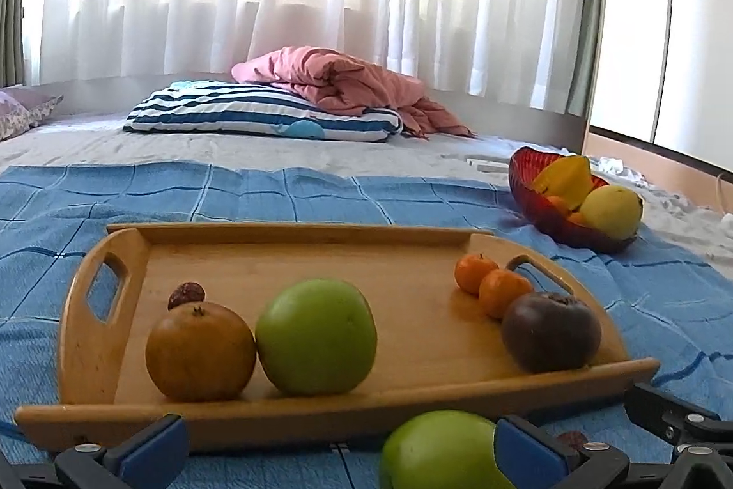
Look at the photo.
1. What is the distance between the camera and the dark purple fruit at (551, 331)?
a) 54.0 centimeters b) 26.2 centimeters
b
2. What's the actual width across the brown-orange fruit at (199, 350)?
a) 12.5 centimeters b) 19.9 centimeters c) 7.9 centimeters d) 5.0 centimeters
d
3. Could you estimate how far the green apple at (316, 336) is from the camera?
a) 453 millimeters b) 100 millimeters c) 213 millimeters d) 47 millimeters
c
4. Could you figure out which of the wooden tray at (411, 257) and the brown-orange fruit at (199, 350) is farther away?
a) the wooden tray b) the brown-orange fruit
a
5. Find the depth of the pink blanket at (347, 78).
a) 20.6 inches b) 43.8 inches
b
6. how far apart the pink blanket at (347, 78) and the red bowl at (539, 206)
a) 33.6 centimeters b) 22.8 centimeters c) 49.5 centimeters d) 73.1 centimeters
d
